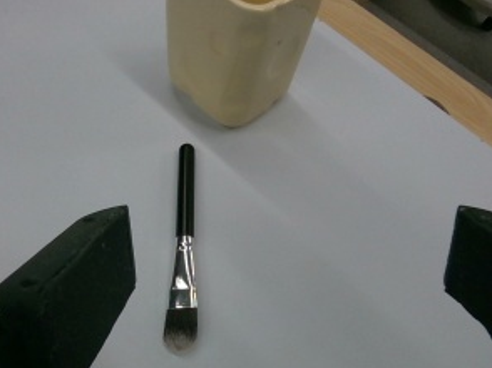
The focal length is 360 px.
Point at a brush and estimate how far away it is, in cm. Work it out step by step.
Location: (183, 250)
Edges: (180, 146), (180, 348)
Apparent size = 348 − 146 = 202 px
True size ≈ 13.6 cm
Depth = focal length × true size / apparent size = 360 × 13.6 / 202 = 24.2 cm
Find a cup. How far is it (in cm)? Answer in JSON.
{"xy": [238, 52], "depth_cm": 21.7}
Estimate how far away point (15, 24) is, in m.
0.300
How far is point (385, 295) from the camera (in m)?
0.248
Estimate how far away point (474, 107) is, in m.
0.393
